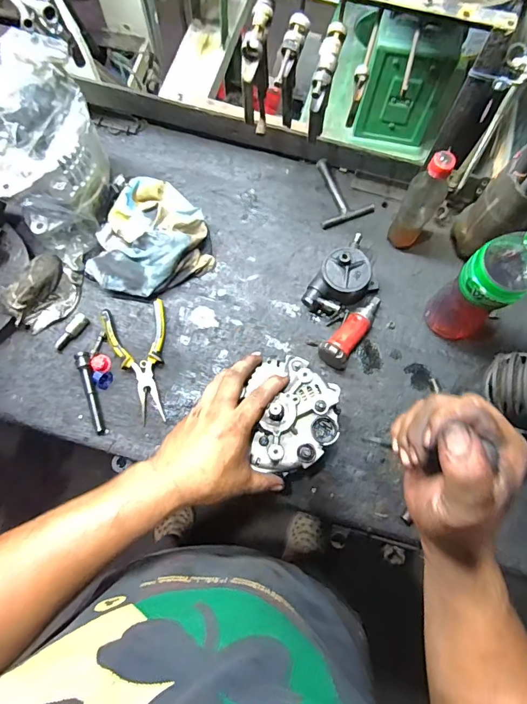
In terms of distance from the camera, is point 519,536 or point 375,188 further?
point 375,188

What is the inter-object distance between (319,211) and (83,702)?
71.8cm

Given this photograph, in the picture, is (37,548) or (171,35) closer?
(37,548)

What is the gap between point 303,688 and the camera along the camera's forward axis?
0.284 metres

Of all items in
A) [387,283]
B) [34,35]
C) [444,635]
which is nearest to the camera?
[444,635]

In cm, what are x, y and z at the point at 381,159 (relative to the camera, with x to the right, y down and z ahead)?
(20.1, -32.6, 73.8)

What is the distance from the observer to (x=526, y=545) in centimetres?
62.2

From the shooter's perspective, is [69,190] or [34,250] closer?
[69,190]

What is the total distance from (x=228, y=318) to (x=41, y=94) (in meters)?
0.393

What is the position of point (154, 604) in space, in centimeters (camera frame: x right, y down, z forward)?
(-8.7, 20.1, 34.6)

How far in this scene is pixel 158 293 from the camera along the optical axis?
72.2cm

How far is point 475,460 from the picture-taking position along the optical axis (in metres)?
0.266

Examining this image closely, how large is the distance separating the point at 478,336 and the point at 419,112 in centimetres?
41.5

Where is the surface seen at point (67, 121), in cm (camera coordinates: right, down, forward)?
(-27.3, -31.9, 60.3)

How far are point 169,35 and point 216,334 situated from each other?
2.496ft

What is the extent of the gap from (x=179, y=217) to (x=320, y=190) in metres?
0.262

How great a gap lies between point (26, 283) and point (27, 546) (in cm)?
43.2

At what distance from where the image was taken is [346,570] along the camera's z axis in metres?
1.420

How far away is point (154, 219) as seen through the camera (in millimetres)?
718

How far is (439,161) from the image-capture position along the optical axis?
57.2 centimetres

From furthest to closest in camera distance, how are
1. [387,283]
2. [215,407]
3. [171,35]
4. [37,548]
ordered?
[171,35] → [387,283] → [215,407] → [37,548]

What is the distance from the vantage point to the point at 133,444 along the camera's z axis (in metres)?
0.676

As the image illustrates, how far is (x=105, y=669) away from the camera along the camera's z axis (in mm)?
265
